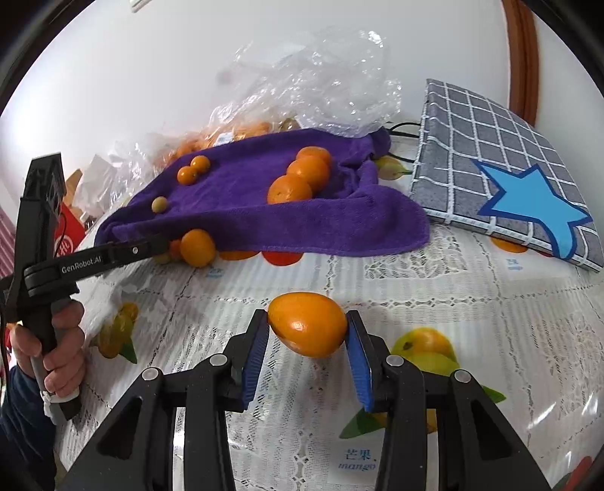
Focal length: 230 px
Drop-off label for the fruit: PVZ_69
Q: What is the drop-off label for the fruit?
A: The drop-off label for the fruit is PVZ_69.
Q: Please report the distance between the lens and the surface at (250, 280). I need it in cm.
A: 17.4 centimetres
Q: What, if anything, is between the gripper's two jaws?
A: A small, oval orange fruit is between the gripper's jaws.
Q: Pick the farther one: the tablecloth at (434, 287) or the orange kumquat at (308, 324).
A: the tablecloth
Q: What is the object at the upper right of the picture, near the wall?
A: It is a grey checked fabric item, like a cushion, with a blue star on it.
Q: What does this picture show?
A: A gripper holds a small orange fruit above a fruit-patterned tablecloth, with more orange fruits on a purple cloth, a crumpled clear plastic bag and a grey checked fabric item behind, and a hand holding a black device at the left.
Q: please estimate depth for the surface at (226, 315)
I need it in cm.
A: 15.5 centimetres
